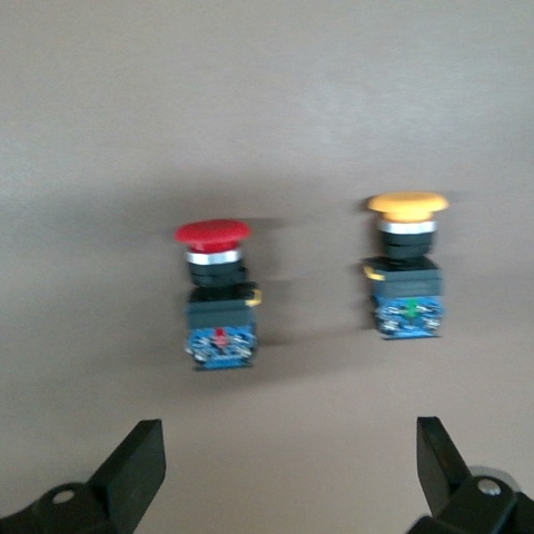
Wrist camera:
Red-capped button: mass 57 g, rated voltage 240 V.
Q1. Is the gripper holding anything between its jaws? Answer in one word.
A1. No

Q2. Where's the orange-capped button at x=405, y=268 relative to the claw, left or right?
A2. Right, no doubt.

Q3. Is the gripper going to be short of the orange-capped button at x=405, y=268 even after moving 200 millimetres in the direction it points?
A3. No.

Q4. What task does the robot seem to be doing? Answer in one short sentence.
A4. The gripper seems to be approaching two push-button switches lying on a plain surface, perhaps to pick one up.

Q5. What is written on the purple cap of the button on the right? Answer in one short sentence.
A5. The cap of the button on the right is yellow, not purple, and no writing can be seen on it.

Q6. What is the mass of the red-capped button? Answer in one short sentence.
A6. The red-capped button has a mass of 57 g.

